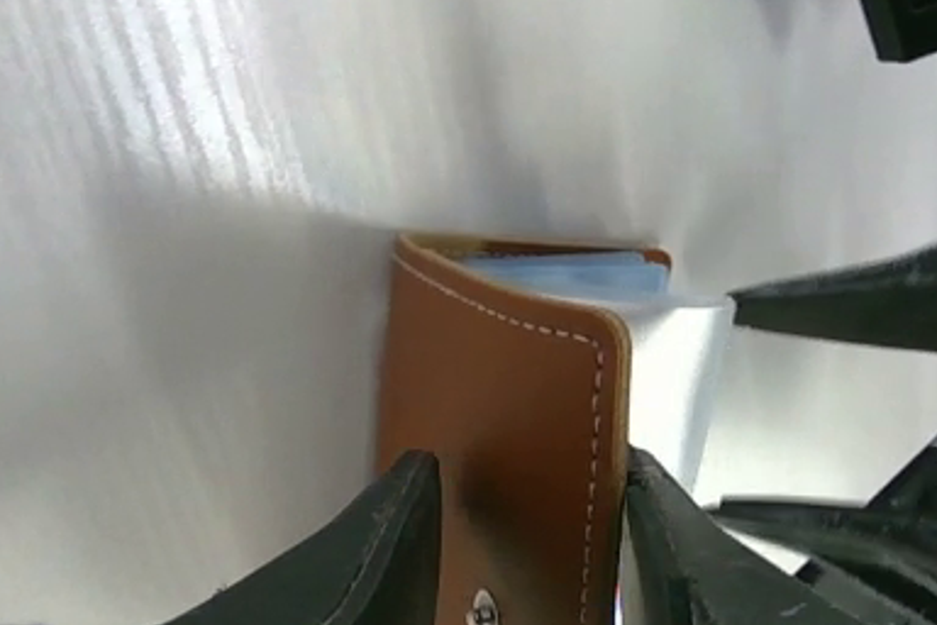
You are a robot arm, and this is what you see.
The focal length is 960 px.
**Question:** i need the depth for the card holder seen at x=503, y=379
**Answer:** 14.9 cm.

**Question:** Where is the card holder left-right relative to the gripper fingers, and how far?
**Answer:** 0.4 cm left.

**Question:** In this picture, how far from the camera is the silver snap?
**Answer:** 15.8 cm.

